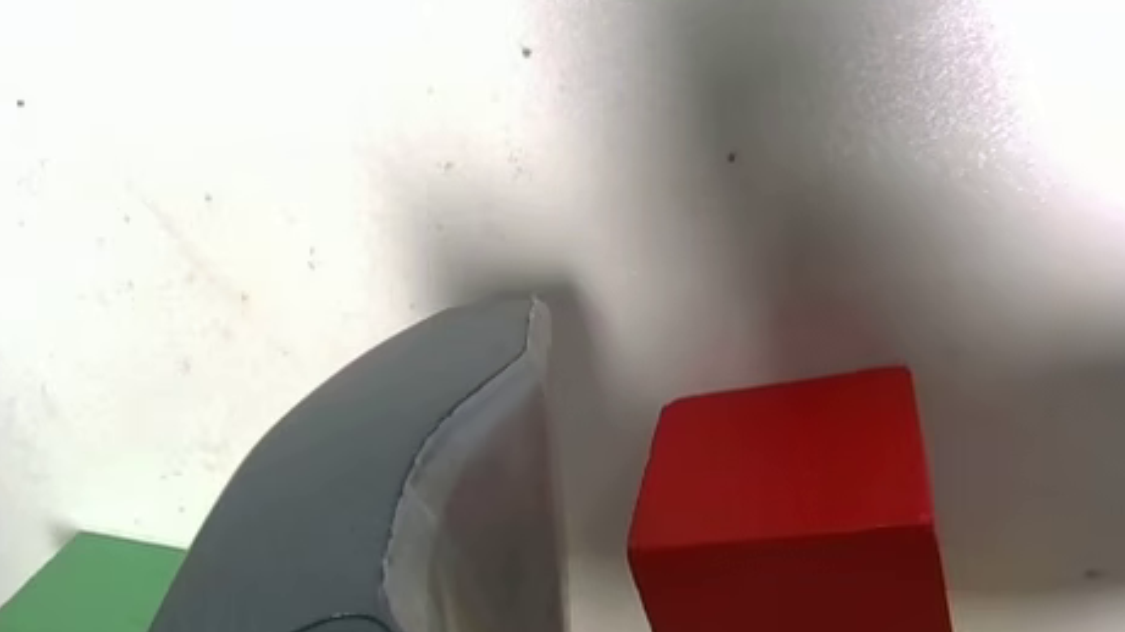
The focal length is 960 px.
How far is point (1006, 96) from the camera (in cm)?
12.5
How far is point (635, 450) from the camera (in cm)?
16.9
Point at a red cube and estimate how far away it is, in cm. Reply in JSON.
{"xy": [784, 550], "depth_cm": 12.2}
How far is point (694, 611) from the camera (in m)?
0.13
